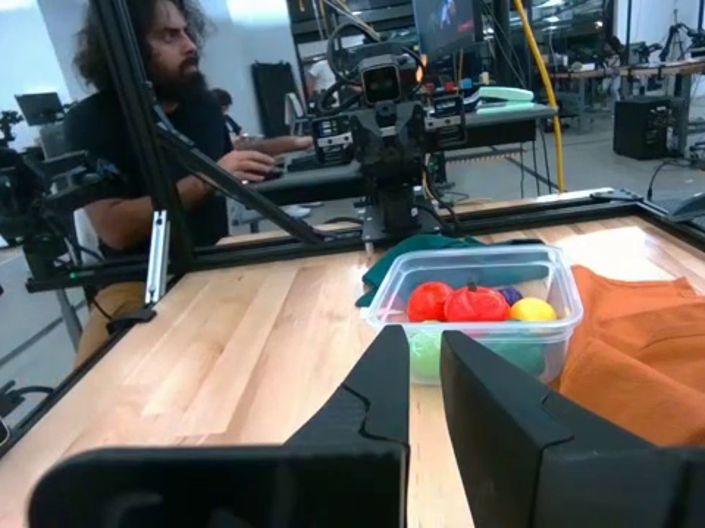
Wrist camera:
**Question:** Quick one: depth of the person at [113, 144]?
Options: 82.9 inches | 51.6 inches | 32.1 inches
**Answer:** 32.1 inches

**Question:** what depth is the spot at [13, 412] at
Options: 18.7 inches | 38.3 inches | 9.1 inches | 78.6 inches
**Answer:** 18.7 inches

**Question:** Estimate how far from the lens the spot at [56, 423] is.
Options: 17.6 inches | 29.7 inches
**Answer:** 17.6 inches

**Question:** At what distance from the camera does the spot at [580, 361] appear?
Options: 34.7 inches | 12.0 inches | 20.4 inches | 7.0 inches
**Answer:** 12.0 inches

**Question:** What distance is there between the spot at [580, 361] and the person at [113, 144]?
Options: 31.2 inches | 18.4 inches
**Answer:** 31.2 inches

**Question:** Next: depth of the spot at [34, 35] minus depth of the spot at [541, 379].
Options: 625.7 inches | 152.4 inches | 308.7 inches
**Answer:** 152.4 inches

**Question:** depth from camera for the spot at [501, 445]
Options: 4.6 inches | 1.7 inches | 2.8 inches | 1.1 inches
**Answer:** 2.8 inches

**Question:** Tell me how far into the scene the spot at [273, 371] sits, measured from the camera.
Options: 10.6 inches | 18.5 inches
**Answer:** 18.5 inches

